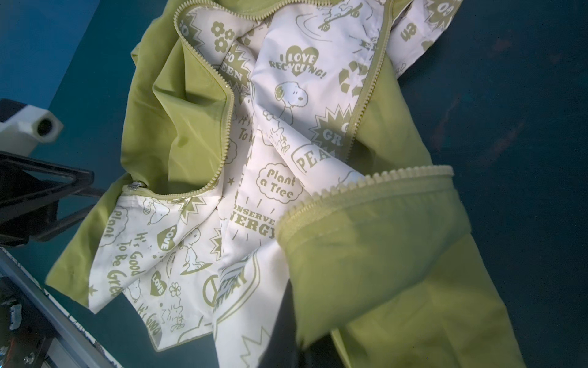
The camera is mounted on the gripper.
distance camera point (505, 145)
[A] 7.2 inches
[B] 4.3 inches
[A] 7.2 inches
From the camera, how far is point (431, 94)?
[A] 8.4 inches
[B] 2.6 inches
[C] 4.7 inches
[A] 8.4 inches
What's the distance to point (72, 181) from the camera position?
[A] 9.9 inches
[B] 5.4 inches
[A] 9.9 inches
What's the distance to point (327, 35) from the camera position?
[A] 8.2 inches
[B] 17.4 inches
[A] 8.2 inches
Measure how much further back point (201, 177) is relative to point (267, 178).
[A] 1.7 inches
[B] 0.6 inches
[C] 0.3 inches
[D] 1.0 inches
[A] 1.7 inches
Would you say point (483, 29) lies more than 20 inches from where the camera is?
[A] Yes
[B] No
[B] No
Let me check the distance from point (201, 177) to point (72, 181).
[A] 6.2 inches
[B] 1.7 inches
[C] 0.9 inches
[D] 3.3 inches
[A] 6.2 inches
